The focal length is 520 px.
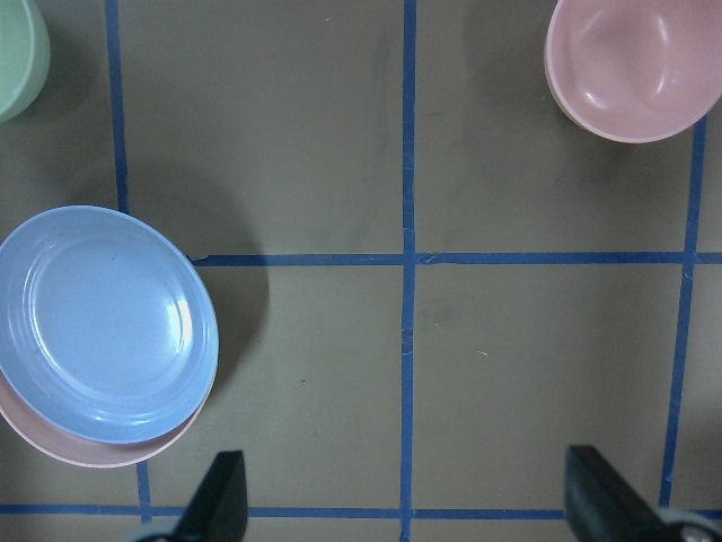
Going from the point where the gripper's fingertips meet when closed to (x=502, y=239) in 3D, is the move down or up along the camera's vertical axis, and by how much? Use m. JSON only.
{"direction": "up", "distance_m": 0.084}

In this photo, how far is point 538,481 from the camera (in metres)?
0.48

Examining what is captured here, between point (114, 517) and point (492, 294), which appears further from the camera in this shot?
point (114, 517)

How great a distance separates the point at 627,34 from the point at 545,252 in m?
0.18

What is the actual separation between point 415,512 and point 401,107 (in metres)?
0.37

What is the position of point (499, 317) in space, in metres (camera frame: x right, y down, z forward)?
(0.115, 0.044, 0.457)

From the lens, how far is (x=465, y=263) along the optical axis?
45.1 cm

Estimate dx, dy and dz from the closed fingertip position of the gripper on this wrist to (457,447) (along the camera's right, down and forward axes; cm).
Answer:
(7.1, 10.5, 31.9)

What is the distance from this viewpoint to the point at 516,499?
0.48 m

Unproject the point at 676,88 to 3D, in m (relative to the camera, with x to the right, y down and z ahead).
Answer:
(0.240, -0.139, 0.403)

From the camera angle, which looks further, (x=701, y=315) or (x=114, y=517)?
(x=114, y=517)

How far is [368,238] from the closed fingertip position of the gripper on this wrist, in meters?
0.30

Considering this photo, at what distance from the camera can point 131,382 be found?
1.506 ft

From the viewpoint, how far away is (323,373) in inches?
18.57

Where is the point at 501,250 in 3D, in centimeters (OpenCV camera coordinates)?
(11.5, -1.5, 44.8)

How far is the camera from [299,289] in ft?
1.51

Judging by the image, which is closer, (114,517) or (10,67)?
(10,67)

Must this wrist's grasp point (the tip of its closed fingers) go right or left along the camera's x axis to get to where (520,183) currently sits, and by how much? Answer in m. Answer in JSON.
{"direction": "right", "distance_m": 0.118}

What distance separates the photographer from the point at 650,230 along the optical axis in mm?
443

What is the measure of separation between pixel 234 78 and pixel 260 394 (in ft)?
0.91

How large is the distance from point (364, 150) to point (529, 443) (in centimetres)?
30.1

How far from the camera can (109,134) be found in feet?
1.46

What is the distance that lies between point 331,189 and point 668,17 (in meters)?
0.30

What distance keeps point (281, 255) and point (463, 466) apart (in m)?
0.26

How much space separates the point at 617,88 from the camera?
0.42 metres
